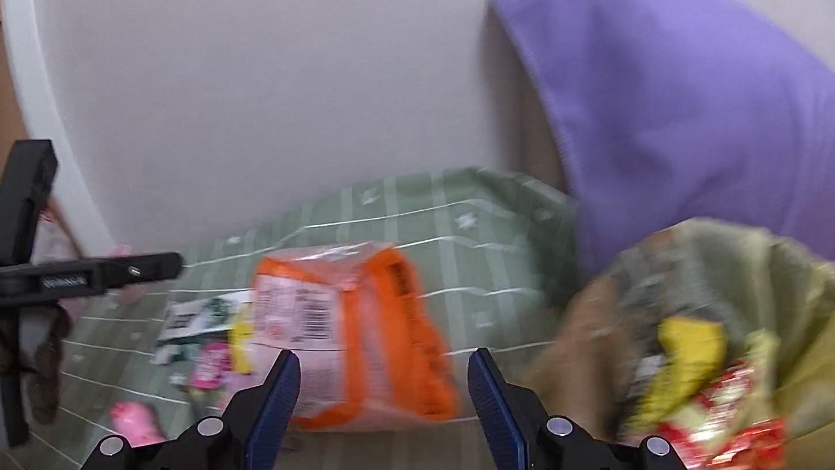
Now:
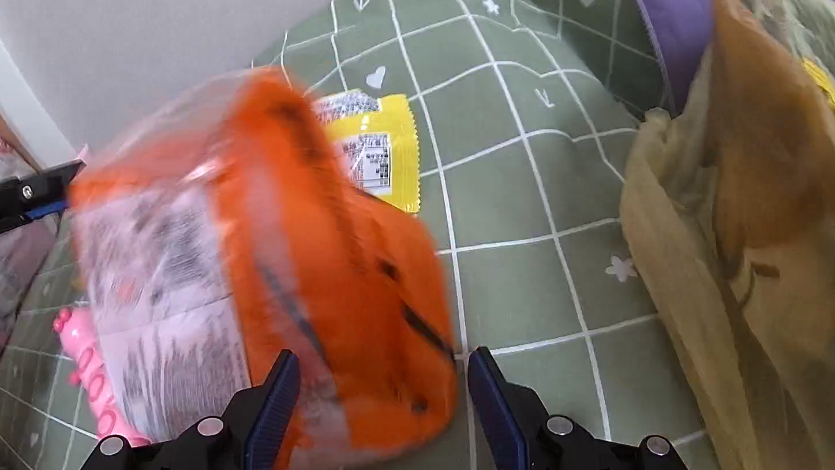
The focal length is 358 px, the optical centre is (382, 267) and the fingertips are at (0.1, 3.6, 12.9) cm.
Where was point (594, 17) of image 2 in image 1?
[543, 230]
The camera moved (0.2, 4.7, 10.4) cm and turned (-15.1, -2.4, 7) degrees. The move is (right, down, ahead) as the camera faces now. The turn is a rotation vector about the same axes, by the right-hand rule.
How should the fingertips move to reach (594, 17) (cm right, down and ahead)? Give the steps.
In image 1: (543, 230)
Lens distortion: too large to triangulate
Depth by eye: about 17.3 cm
Right of the camera: about 15.0 cm
Down from the camera: about -17.8 cm
Offset = (right, down, depth) - fingertips = (15.0, -17.8, 17.3) - (0.1, 3.6, 12.9) = (14.9, -21.4, 4.4) cm
Between the fingers? no
